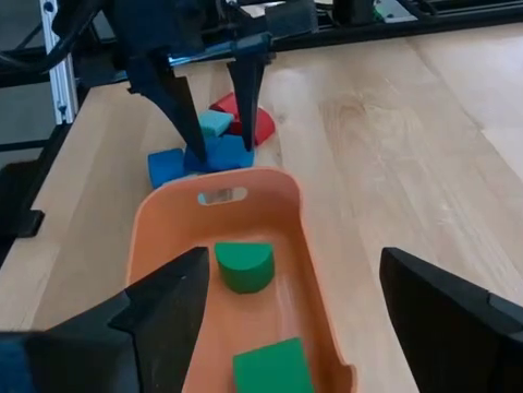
What horizontal-and-vertical displacement aligns the gripper with the light blue block at (214, 120), in meters? Answer: To aim the arm at the light blue block at (214, 120), jog it 0.059 m left and 0.004 m up.
What horizontal-and-vertical displacement aligns the gripper with the green half-round block at (245, 258), in meters? Answer: To aim the arm at the green half-round block at (245, 258), jog it 0.022 m left and 0.058 m down.
How much approach distance remains between the fingertips and the green half-round block at (245, 258), in meters? Answer: For the fingertips to be even with the green half-round block at (245, 258), the arm must advance 0.099 m.
In this picture, how far from the camera is the light blue block at (214, 120), in meters? Answer: Along the camera's viewing axis, the light blue block at (214, 120) is 0.344 m out.
